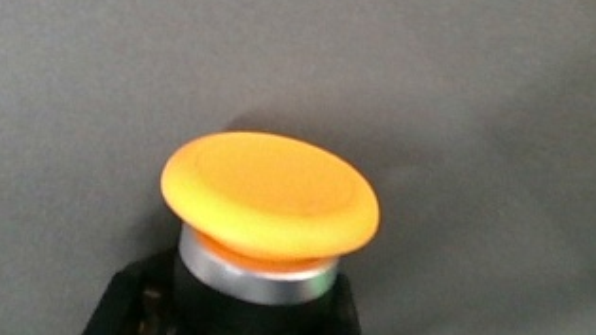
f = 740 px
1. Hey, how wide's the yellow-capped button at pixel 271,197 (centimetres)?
3.7 centimetres
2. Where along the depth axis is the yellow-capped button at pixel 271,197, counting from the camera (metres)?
0.123 metres
